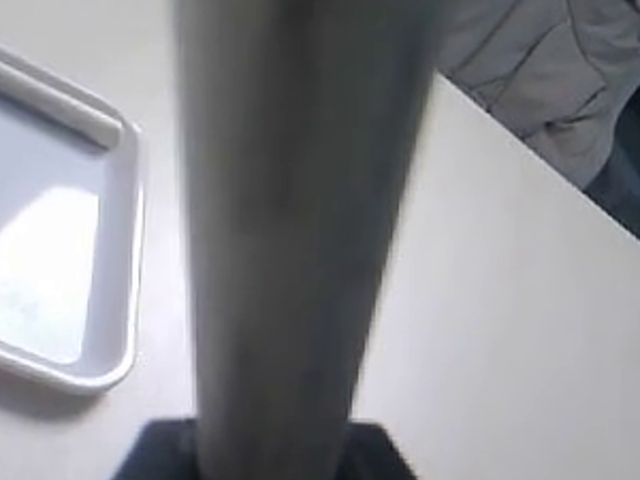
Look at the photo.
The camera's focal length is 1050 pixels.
In camera coordinates, the spot at pixel (146, 293) has a depth of 49.2 centimetres.
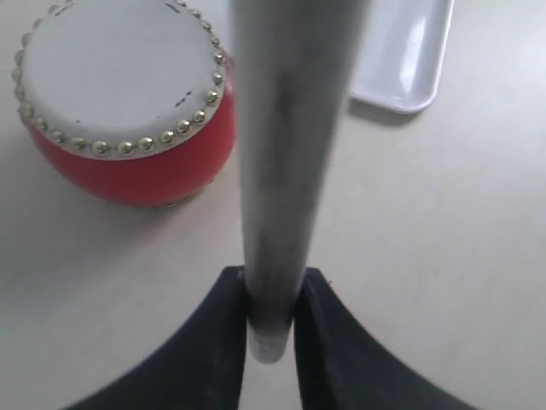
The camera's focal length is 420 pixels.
In camera coordinates, the red drum @ (119, 94) has a depth of 23.9 centimetres.
